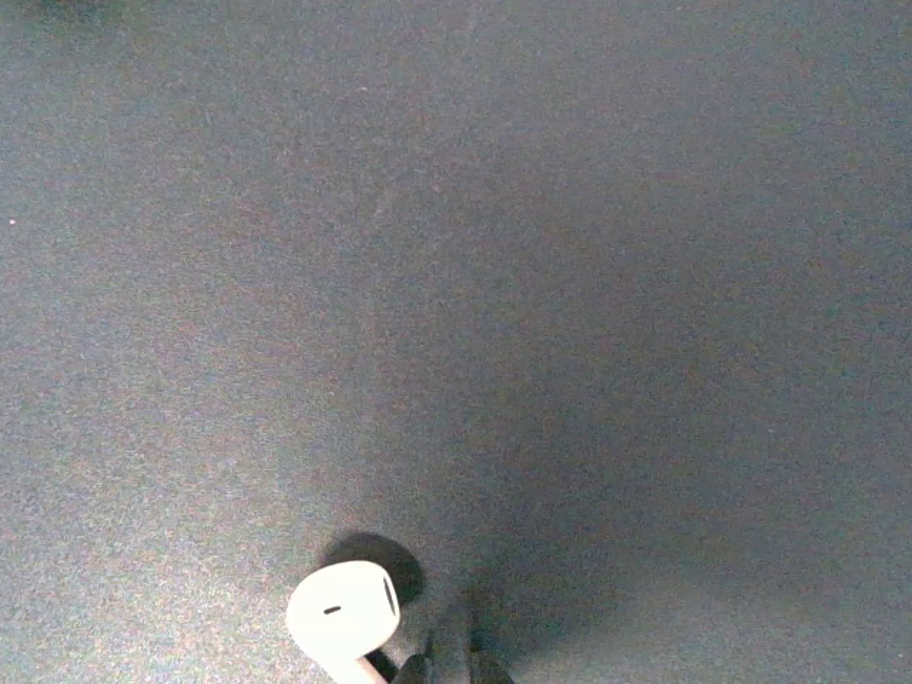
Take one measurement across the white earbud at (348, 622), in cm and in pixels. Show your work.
Physical size ≈ 2.0 cm
Edge pixels: (287, 622), (398, 622)
Size in the image = 398 - 287 = 111 px
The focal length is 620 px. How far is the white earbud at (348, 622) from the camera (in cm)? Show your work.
Distance = focal length · physical size / size in the image = 620 · 2.0 / 111 = 11.2 cm
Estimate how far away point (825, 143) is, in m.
0.10
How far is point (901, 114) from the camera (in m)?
0.10
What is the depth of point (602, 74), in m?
0.10
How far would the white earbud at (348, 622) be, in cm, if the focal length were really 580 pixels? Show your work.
Distance = focal length · physical size / size in the image = 580 · 2.0 / 111 = 10.5 cm
